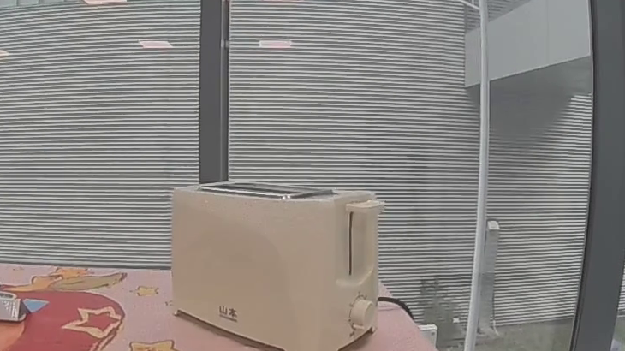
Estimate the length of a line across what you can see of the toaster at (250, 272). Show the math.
True size ~ 24.2 cm
Edges: (172, 268), (378, 279)
Size in pixels = sqrt((378 - 172)**2 + (279 - 268)**2) = 206 px
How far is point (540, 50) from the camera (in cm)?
143.6
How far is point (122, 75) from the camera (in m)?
1.44
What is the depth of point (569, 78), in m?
1.45
